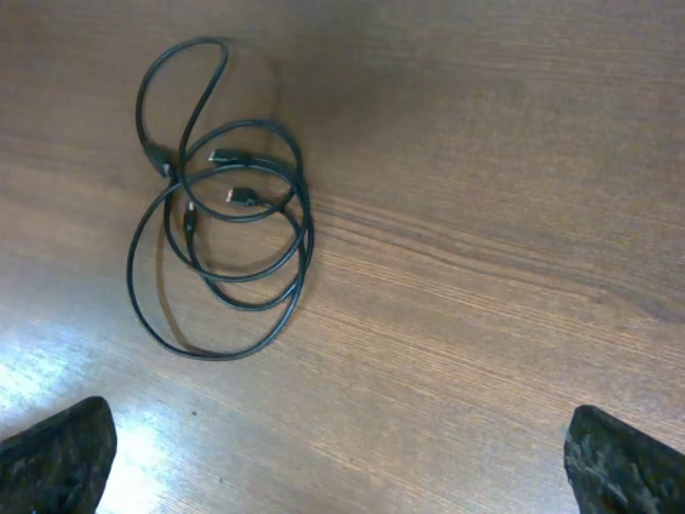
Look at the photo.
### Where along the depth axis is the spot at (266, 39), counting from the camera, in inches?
The spot at (266, 39) sits about 19 inches away.

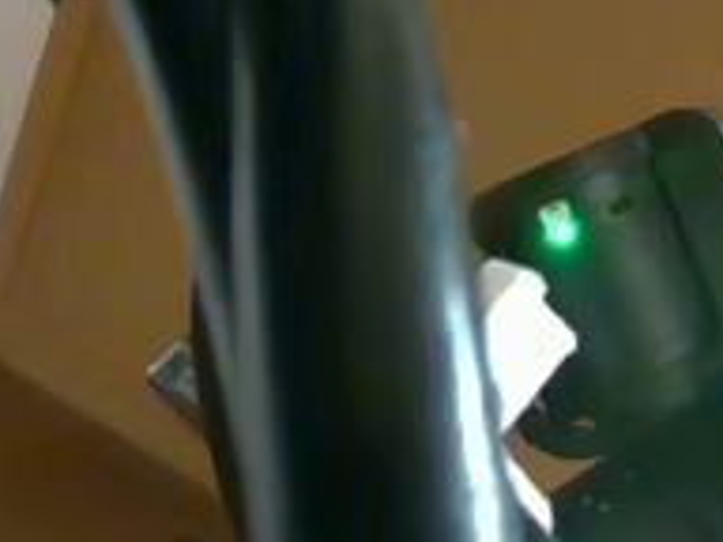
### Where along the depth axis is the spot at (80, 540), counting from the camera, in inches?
The spot at (80, 540) sits about 36 inches away.

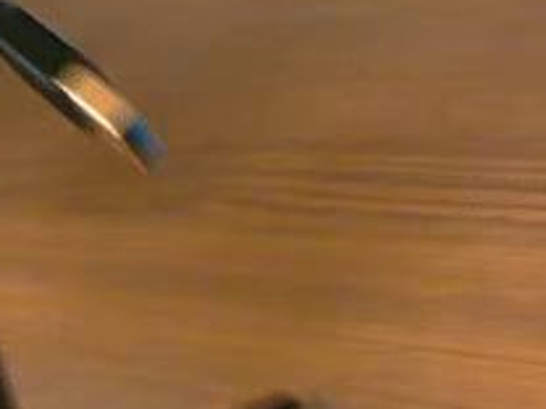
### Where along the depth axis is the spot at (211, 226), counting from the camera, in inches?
The spot at (211, 226) sits about 20 inches away.

